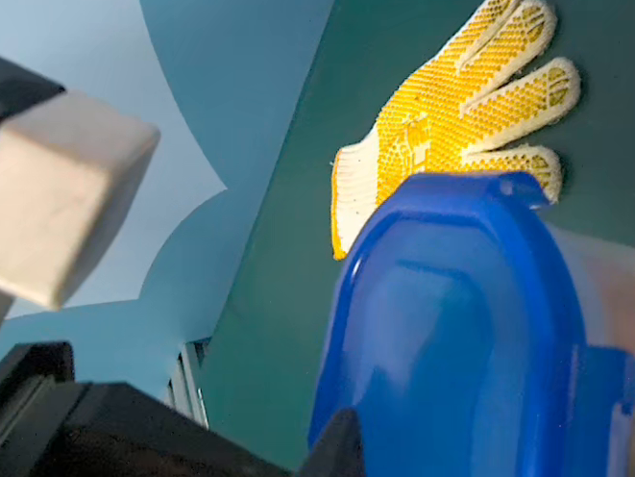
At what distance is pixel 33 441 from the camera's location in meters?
0.166

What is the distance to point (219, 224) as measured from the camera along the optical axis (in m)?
0.694

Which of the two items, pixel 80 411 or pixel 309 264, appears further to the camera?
pixel 309 264

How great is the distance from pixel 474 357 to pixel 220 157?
56.2 cm

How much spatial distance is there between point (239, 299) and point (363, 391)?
20.02 inches

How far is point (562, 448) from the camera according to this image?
0.105m

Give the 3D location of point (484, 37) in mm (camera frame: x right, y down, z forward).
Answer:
(98, -110, 362)

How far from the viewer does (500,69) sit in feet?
1.126

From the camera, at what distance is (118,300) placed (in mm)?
704

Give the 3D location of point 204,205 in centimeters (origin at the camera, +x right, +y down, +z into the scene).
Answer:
(-10.2, -3.6, 67.9)

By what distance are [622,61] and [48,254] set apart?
0.245 metres

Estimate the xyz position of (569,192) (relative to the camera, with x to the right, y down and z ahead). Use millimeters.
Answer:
(119, -19, 293)

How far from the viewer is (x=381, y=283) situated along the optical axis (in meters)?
0.150

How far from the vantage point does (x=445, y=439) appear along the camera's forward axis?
0.125 metres

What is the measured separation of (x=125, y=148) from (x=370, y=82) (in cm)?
38.1

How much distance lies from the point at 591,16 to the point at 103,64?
0.440m

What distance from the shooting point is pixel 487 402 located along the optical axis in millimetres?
116

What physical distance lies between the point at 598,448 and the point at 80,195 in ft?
0.309

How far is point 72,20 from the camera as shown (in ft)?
1.887
